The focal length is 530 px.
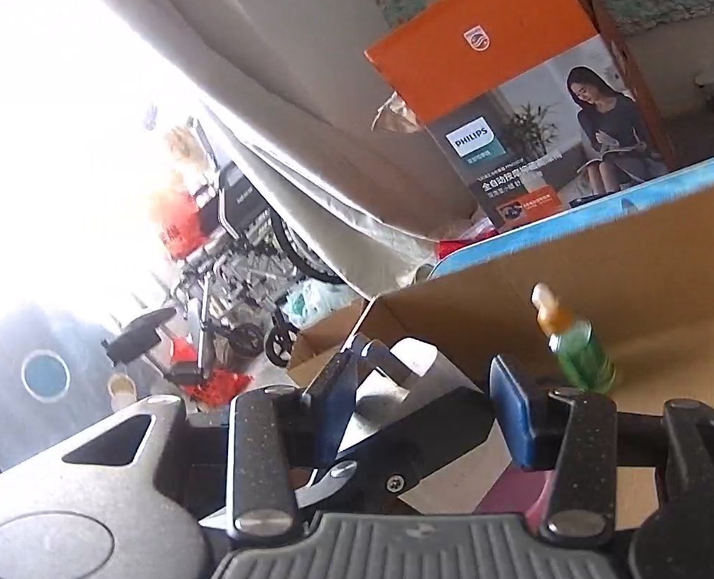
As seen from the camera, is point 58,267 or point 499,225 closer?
point 499,225

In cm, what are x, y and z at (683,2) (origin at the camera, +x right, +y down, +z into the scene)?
(94.5, -83.8, 117.7)

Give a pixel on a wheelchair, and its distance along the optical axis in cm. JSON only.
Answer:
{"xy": [229, 272], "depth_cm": 196.3}

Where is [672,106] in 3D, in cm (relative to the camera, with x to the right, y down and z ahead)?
(99.7, -57.5, 140.8)

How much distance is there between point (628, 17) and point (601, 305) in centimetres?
140.2

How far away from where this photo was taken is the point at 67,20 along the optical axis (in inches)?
74.92

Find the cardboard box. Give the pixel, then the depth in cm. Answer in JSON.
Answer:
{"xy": [684, 264], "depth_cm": 31.0}

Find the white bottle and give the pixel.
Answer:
(413, 367)

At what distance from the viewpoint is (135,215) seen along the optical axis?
237.7 centimetres

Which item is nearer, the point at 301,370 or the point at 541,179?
the point at 541,179

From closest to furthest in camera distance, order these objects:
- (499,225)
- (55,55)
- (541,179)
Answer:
(541,179)
(499,225)
(55,55)

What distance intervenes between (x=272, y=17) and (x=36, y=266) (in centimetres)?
159.0

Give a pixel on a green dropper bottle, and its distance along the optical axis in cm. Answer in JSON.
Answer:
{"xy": [577, 345], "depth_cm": 34.5}

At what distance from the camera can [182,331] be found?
6.938 feet

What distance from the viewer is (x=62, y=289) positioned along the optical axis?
218.1cm

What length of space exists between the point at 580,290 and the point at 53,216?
8.041ft

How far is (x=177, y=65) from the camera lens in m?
1.289

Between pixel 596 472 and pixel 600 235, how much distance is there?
297 millimetres

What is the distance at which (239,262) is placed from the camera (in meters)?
1.958

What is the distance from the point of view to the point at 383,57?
3.405 feet

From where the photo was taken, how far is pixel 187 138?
2.558m
